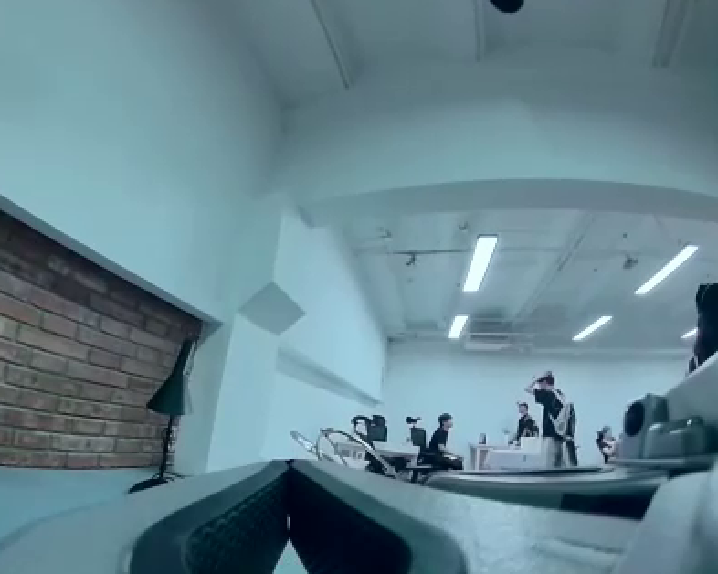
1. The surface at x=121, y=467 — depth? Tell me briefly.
Relative to the camera, the surface at x=121, y=467 sits at a depth of 60.7 centimeters.
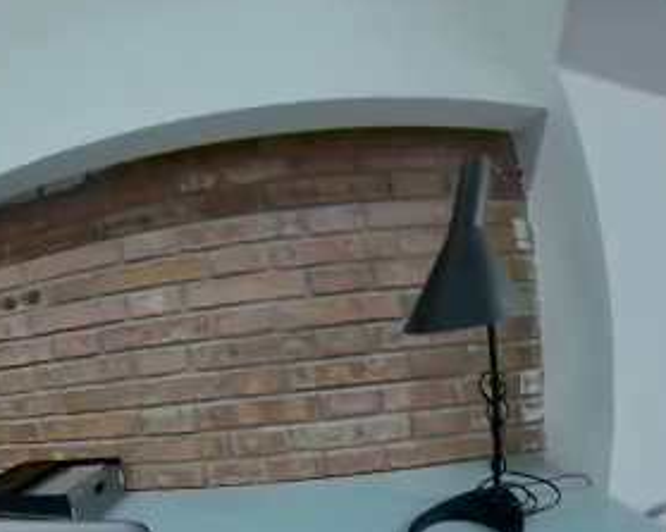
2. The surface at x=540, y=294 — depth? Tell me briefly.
Relative to the camera, the surface at x=540, y=294 sits at a depth of 73.5 centimeters.
